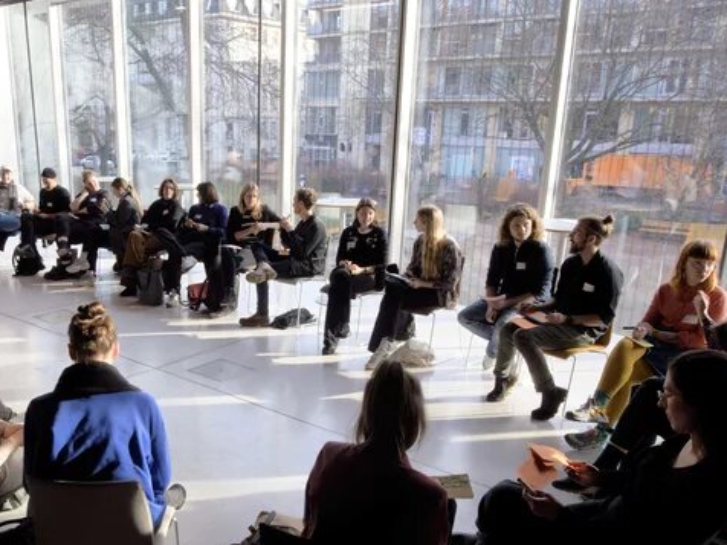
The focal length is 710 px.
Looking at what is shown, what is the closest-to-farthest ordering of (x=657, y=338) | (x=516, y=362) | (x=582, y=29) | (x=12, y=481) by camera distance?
(x=12, y=481) → (x=657, y=338) → (x=516, y=362) → (x=582, y=29)

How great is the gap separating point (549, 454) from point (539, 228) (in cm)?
277

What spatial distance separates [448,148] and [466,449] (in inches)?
137

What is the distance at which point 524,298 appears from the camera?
507 centimetres

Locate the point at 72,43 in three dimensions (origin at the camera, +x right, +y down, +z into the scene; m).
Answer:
(-4.23, -3.31, 10.14)

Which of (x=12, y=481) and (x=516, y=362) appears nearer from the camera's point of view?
(x=12, y=481)

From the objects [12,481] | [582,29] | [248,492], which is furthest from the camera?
[582,29]

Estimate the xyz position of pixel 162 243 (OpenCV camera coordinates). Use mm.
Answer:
(-2022, -287, 6964)

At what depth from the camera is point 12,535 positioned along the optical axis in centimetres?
235

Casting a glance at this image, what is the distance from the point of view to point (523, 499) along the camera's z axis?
2.36m

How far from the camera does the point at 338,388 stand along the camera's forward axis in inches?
195

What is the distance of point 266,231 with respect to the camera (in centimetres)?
666

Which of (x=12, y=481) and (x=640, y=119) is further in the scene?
(x=640, y=119)

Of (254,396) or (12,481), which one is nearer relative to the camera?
(12,481)

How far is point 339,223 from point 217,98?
8.09ft

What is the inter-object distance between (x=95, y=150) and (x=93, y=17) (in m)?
1.78

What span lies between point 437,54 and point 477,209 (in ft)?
4.75

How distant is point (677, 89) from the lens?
5.77m

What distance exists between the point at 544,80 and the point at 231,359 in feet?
11.4

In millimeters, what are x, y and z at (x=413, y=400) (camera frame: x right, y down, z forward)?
(127, 354, 1962)

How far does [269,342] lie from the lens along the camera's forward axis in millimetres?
5901

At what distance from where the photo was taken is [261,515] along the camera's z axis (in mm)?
2280

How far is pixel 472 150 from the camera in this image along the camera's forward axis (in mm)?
6739
